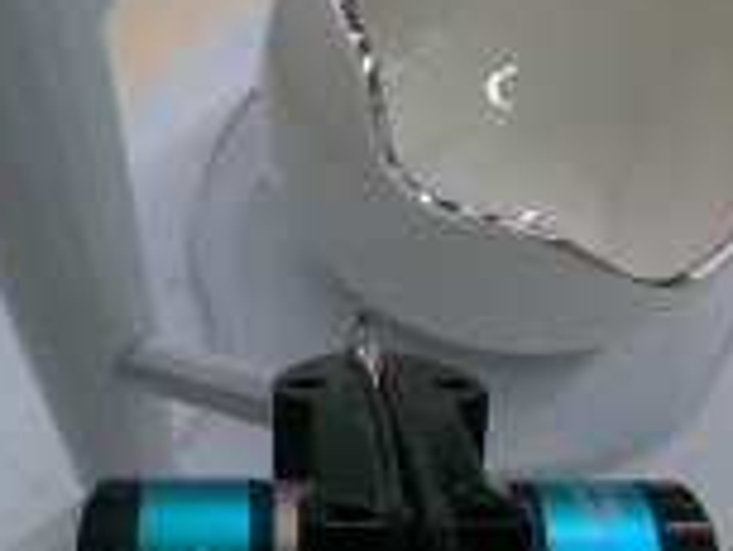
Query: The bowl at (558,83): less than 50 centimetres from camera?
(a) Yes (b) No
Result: (a) Yes
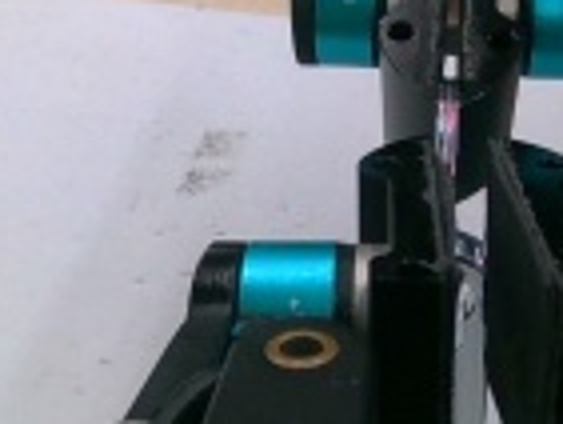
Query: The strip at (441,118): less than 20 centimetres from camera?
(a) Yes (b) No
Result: (a) Yes
